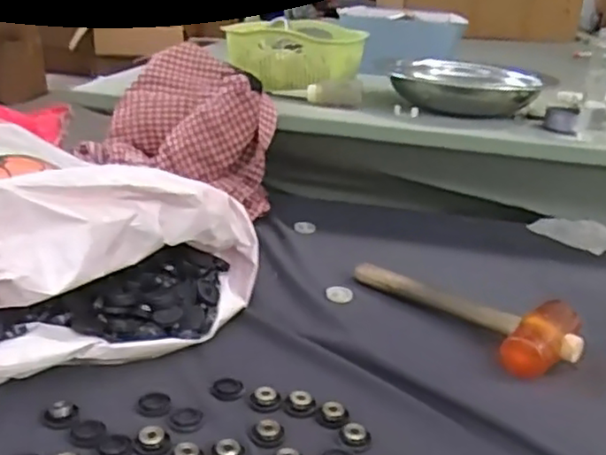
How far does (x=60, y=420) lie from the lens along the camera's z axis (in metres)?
0.620

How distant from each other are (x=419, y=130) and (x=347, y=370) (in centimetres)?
47.1

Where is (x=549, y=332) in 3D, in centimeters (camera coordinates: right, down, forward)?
(27.3, 11.6, 71.9)

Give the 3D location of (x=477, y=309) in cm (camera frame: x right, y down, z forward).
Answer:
(21.1, 9.9, 78.6)

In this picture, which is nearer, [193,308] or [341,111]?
[193,308]

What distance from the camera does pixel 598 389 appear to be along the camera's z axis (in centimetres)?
70.0

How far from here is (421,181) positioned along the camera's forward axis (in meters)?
1.173

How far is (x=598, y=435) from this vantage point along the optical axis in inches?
24.98

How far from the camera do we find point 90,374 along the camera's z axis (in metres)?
0.681

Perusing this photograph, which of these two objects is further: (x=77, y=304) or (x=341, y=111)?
(x=341, y=111)

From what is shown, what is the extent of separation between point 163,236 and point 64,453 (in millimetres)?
246

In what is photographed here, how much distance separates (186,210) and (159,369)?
174mm

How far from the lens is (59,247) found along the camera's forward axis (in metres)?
0.631

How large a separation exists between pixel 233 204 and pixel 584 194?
63.9cm

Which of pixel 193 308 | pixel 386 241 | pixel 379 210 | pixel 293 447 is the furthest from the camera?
pixel 379 210

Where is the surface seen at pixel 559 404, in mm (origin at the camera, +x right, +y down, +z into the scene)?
(268, 185, 678)

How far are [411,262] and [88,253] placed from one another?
1.611 feet

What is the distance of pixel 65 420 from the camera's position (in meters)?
0.621

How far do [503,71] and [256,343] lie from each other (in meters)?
0.726

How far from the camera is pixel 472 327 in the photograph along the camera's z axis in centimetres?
80.5

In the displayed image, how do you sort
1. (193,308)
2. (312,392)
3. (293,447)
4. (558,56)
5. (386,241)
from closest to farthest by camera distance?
(293,447)
(312,392)
(193,308)
(386,241)
(558,56)

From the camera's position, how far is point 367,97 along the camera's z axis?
110.7cm
